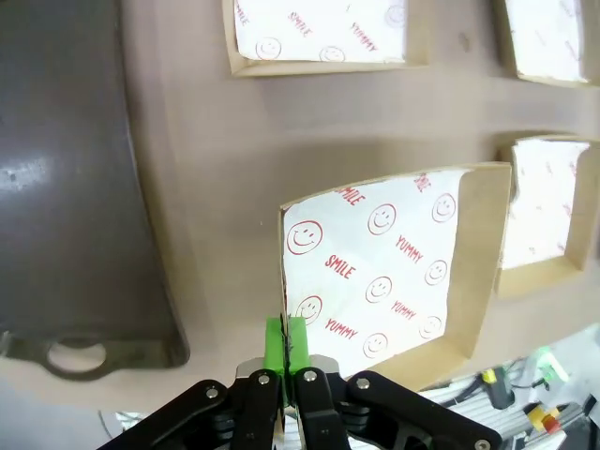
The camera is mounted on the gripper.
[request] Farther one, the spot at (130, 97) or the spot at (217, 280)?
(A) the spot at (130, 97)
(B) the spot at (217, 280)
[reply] (B)
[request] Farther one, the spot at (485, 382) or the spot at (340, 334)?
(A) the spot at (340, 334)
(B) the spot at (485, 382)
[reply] (B)
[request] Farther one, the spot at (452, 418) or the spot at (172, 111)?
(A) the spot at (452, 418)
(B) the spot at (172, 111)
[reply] (B)
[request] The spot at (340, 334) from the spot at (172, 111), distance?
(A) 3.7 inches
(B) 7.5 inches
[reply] (B)
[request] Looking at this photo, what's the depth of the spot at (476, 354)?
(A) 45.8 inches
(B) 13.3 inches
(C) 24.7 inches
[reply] (B)
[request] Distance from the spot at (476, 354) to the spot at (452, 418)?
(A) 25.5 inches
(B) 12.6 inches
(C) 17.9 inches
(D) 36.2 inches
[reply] (B)
